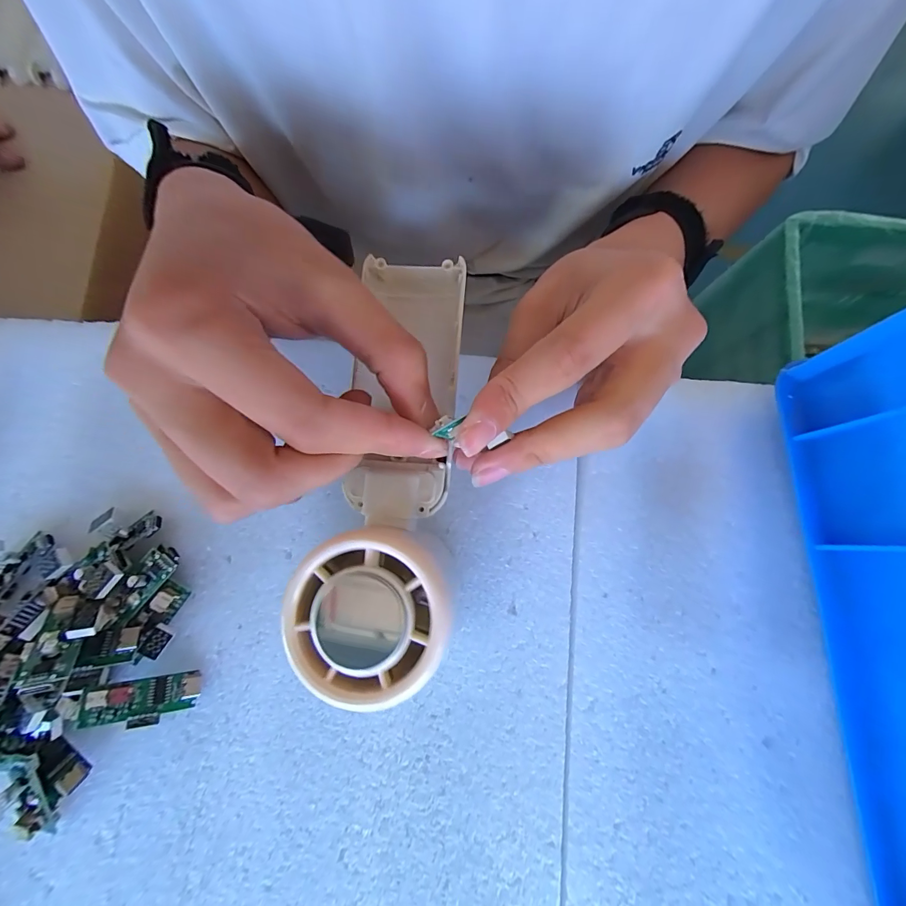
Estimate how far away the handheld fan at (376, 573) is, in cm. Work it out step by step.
Opposite edges: (382, 258), (359, 711)
Actual size ≈ 16.8 cm
Size in the image = √((382 − 359)² + (711 − 258)²) = 454 px
Focal length ≈ 400 px
Depth = focal length × actual size ÷ size in the image = 400 × 16.8 ÷ 454 = 14.8 cm
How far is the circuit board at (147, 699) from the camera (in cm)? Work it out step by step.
Opposite edges: (78, 712), (200, 692)
Actual size ≈ 5.1 cm
Size in the image = √((200 − 78)² + (712 − 692)²) = 124 px
Depth = focal length × actual size ÷ size in the image = 400 × 5.1 ÷ 124 = 16.5 cm
